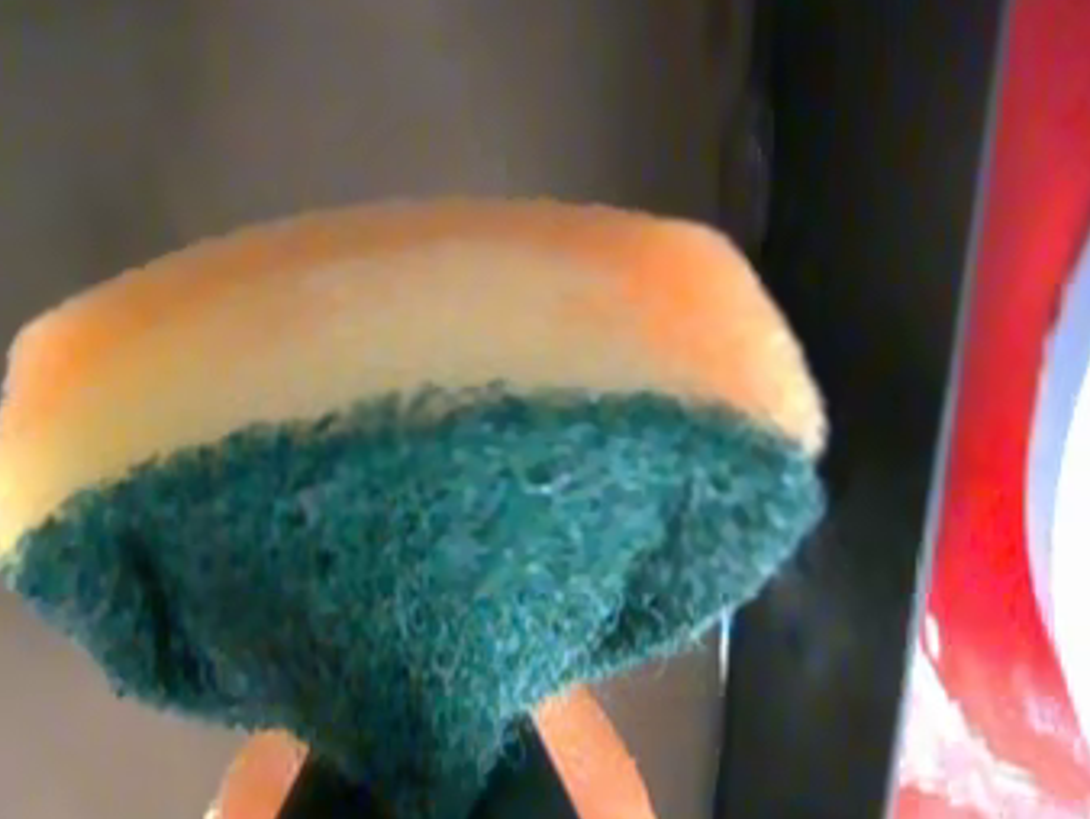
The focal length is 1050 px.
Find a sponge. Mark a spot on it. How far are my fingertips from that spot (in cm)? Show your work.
Where the fingertips would meet: at (428, 721), depth ≈ 9.5 cm
Sponge: at (395, 475), depth ≈ 6.5 cm
Forward = object depth - fingertip depth = 6.5 - 9.5 = -3.0 cm
Right of the fingertips ≈ -0.2 cm
Down from the fingertips ≈ -2.6 cm
Total distance = sqrt(forward^2 + right^2 + down^2) = sqrt((-3.0)^2 + (-0.2)^2 + (-2.6)^2) = 4.0 cm
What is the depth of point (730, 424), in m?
0.069
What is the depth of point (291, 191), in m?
0.134
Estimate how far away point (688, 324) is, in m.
0.071
